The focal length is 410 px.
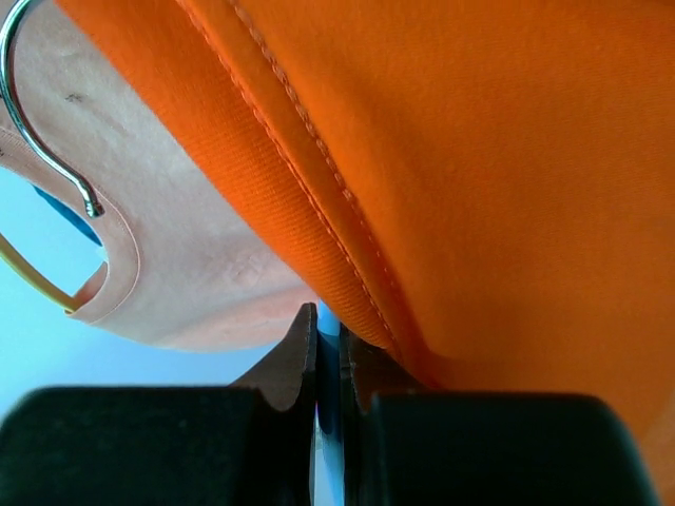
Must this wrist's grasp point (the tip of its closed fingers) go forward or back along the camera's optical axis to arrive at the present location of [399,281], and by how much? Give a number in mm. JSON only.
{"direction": "back", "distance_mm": 50}

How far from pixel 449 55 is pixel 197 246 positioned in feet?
0.799

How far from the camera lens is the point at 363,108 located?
8.4 centimetres

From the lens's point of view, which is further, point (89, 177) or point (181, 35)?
point (89, 177)

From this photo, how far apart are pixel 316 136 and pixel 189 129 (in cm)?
2.4

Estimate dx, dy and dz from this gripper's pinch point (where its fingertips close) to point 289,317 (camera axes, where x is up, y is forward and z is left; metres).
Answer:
(-0.039, 0.243, 0.045)

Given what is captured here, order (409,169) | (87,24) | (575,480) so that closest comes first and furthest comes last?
(575,480)
(87,24)
(409,169)

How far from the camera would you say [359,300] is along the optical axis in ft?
0.309

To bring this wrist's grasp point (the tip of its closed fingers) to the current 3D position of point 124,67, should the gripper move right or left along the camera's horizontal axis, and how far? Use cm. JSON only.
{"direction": "left", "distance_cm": 3.6}

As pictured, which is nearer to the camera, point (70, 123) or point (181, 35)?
point (181, 35)

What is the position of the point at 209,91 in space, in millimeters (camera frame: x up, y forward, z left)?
(30, 75, 24)

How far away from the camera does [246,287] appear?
344 millimetres

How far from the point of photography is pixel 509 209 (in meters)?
0.097

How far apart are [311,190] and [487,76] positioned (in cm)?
4.4

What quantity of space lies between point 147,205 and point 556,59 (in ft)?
0.741

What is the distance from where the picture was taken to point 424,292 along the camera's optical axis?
103 millimetres

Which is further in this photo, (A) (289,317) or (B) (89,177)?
(A) (289,317)

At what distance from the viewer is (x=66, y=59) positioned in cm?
16.9

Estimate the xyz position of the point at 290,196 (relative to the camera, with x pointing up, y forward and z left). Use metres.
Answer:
(0.012, 0.082, 0.010)

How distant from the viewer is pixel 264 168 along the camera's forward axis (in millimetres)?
80

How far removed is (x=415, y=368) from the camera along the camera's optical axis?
4.37 inches

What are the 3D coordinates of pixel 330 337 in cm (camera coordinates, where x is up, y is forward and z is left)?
(-2.2, 11.1, 0.2)

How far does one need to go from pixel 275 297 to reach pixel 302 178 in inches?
11.89

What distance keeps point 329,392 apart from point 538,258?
0.062 metres

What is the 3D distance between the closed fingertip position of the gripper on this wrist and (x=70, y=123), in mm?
154

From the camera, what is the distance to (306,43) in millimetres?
77

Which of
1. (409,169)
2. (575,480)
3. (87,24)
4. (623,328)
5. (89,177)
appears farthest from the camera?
(89,177)
